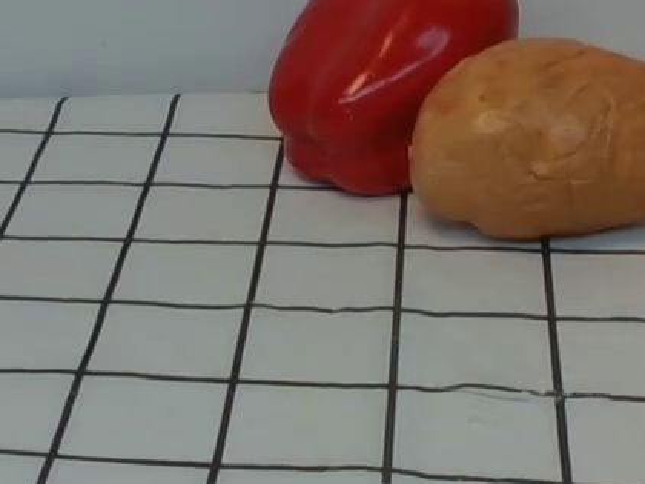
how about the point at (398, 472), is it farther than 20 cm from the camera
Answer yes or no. Yes
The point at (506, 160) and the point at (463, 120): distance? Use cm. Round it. 2 cm
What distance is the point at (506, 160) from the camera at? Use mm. 440 mm
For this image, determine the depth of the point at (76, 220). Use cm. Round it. 49 cm
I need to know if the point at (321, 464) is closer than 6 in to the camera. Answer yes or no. No
